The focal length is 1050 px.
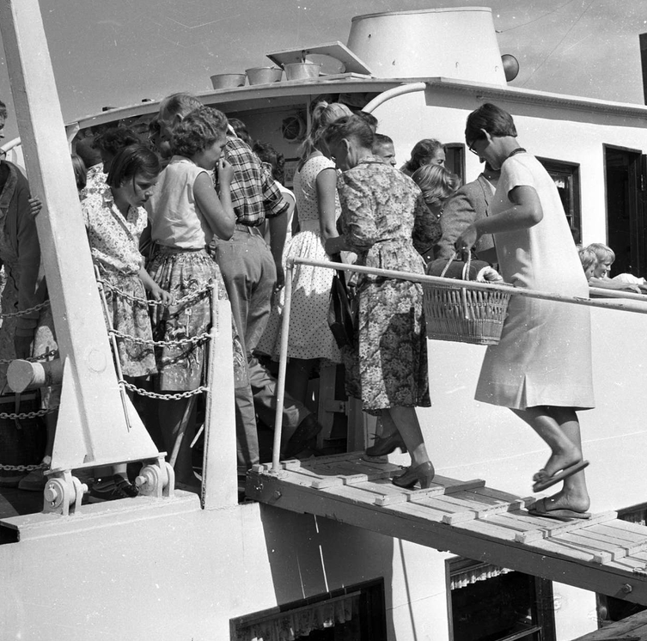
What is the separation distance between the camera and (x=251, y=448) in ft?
16.6

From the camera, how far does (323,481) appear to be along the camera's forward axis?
4.85 metres

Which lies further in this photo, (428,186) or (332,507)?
(428,186)

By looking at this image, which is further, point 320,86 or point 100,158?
point 320,86

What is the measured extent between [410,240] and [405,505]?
3.91 feet

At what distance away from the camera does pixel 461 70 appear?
933 centimetres

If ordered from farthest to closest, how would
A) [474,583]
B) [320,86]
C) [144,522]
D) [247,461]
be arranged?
[320,86] → [474,583] → [247,461] → [144,522]

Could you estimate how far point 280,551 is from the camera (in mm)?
4889

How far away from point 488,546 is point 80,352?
71.2 inches

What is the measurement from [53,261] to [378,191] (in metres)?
1.46

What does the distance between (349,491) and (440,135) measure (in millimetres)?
3511

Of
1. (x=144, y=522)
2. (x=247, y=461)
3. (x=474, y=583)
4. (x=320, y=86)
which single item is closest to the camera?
(x=144, y=522)

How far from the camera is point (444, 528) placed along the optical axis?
4.39 meters

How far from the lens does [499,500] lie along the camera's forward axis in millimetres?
4823

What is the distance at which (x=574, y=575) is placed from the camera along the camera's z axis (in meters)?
4.04

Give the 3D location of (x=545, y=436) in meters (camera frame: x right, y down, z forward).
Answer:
(0.89, 0.46, 4.25)

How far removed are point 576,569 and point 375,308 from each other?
141 centimetres

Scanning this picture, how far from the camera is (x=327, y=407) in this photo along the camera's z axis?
6.44 metres

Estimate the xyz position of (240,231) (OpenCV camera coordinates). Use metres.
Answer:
(-0.40, -0.43, 5.10)

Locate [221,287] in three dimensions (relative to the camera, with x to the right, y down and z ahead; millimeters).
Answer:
(-456, -148, 4705)

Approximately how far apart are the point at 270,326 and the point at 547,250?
1845mm

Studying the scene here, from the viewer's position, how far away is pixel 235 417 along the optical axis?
4960 mm

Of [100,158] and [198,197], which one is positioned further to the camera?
[100,158]
